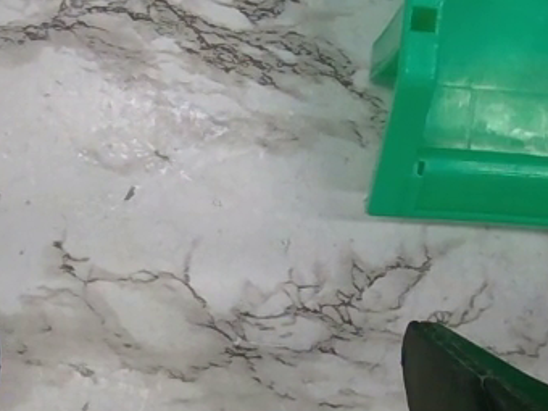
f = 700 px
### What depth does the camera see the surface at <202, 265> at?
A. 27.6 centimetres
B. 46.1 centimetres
A. 27.6 centimetres

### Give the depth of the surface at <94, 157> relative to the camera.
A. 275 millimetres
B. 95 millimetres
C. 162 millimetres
A. 275 millimetres

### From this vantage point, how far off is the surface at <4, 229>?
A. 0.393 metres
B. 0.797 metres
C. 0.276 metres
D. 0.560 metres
C. 0.276 metres

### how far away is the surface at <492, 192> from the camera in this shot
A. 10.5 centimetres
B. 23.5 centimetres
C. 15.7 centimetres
B. 23.5 centimetres

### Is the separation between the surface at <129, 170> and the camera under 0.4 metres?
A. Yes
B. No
A. Yes

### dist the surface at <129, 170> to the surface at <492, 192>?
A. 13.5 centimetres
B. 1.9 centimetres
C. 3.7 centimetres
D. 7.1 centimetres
A. 13.5 centimetres

